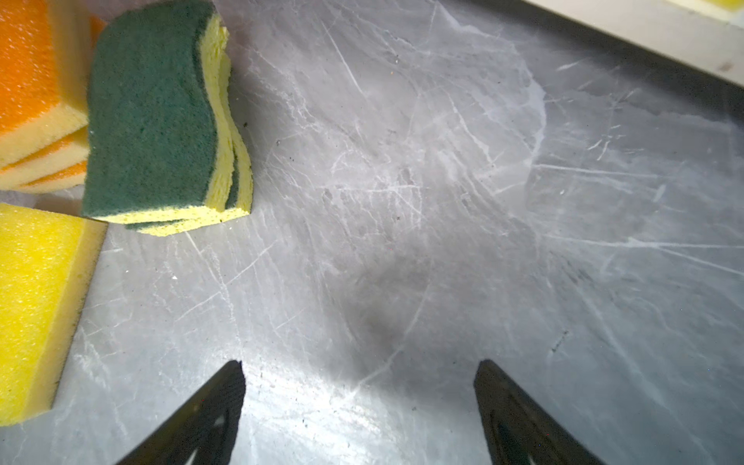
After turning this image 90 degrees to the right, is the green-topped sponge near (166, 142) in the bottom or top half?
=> top
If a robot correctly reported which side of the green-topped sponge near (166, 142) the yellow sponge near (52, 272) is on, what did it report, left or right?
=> left
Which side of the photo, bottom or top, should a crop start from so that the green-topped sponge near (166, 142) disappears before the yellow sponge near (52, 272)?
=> top
